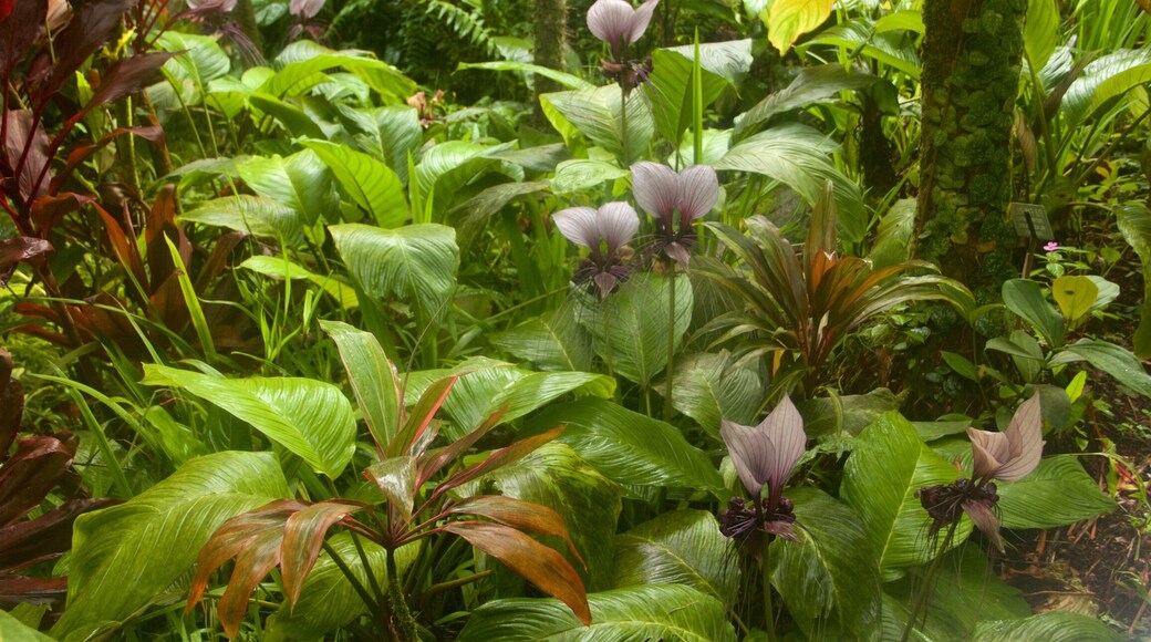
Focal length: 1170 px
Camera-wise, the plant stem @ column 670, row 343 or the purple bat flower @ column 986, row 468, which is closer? The purple bat flower.
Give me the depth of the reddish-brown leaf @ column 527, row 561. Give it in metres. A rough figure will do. 1.5 meters.
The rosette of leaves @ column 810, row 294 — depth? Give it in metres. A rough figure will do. 2.1 meters.
